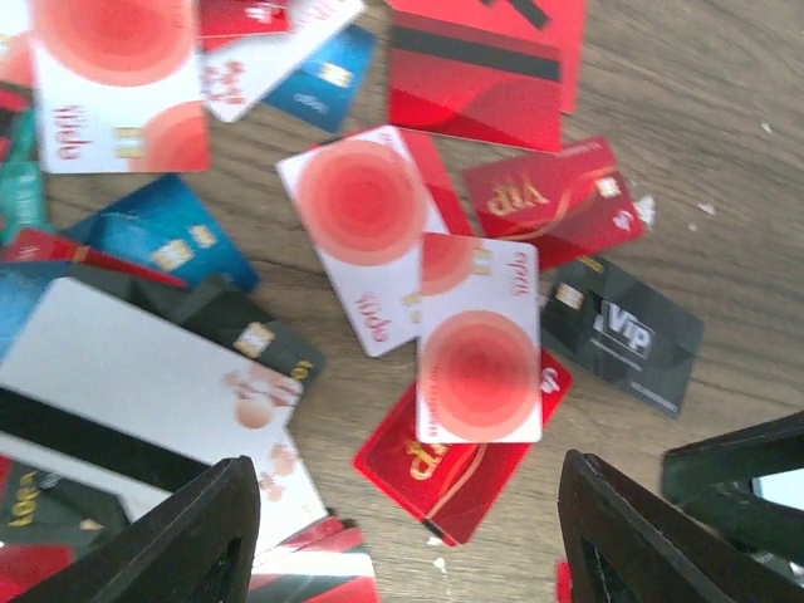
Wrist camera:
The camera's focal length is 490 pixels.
[request] how far away is the white card at (x=478, y=346) from the camera in this shot
Roughly is fine.
[reply] About 0.21 m
[request] sideways move needed to align with the white card at (x=478, y=346)? Roughly is fine.
[reply] Right by 0.03 m
